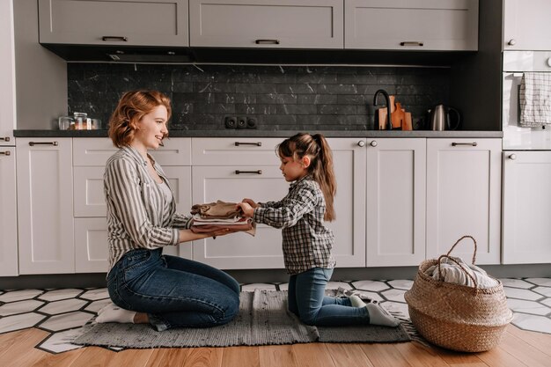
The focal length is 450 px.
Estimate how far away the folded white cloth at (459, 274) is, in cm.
168.8
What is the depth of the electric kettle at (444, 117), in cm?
310.7
